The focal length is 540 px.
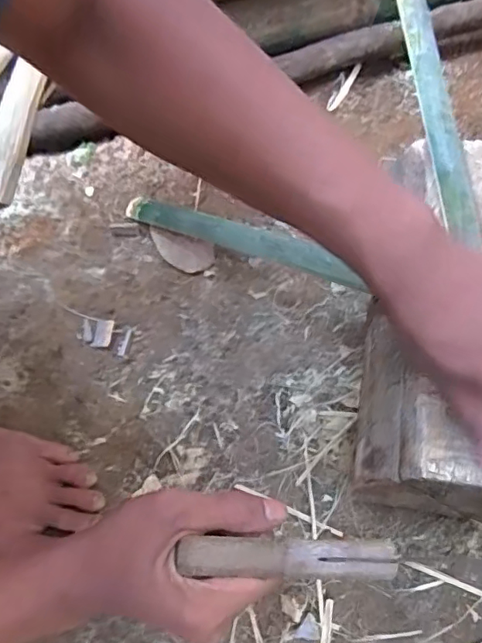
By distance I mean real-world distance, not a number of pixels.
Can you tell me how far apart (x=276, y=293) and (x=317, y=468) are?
0.603ft

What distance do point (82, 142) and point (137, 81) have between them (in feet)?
1.342

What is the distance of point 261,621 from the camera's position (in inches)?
15.39

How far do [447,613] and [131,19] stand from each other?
416 millimetres

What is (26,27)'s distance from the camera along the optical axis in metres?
0.299

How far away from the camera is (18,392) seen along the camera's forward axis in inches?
20.95

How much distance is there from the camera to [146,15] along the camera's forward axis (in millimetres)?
284

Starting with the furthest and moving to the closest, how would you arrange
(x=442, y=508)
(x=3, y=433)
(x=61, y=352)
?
(x=61, y=352)
(x=3, y=433)
(x=442, y=508)

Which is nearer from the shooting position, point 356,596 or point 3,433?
point 356,596

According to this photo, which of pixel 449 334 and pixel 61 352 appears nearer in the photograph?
pixel 449 334

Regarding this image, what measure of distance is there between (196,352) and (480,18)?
1.665 feet

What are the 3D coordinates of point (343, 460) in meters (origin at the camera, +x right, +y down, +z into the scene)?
(0.091, 0.125, 0.451)

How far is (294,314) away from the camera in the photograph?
21.26 inches

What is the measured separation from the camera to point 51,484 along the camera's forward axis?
464 mm

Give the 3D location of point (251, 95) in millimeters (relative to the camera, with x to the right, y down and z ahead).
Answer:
(9, -105, 300)

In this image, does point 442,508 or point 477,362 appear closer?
point 477,362

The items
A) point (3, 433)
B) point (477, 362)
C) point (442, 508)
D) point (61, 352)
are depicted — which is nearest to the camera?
point (477, 362)

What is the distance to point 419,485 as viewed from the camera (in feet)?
1.115

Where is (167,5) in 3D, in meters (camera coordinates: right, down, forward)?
(-0.028, -0.133, 0.284)

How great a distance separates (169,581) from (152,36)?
0.834 feet

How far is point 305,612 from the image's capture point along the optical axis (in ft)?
1.272

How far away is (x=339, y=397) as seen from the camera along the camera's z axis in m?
0.480

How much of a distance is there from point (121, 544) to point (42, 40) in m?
0.243
